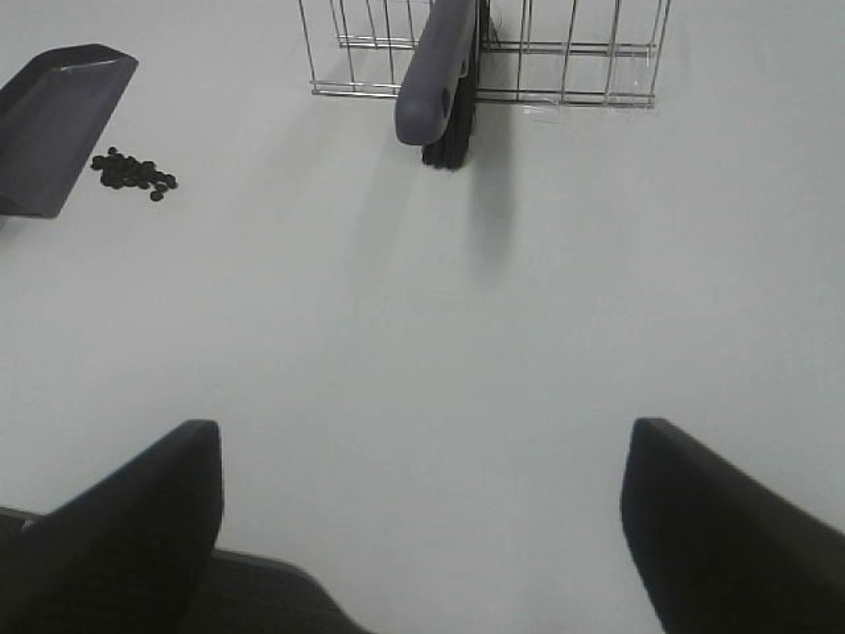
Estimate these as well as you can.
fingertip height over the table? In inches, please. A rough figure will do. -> 9 in
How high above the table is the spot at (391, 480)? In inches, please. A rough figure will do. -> 0 in
